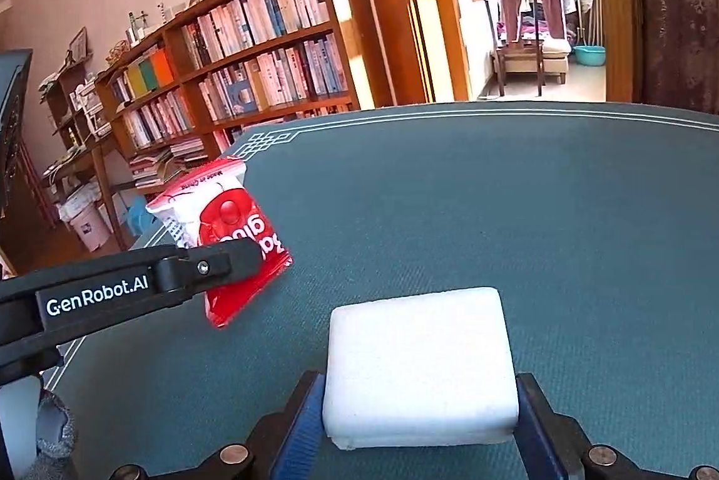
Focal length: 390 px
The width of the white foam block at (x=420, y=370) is 56 millimetres.
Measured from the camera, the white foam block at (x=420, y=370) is 111 millimetres away.
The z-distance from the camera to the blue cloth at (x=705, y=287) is 164 millimetres.
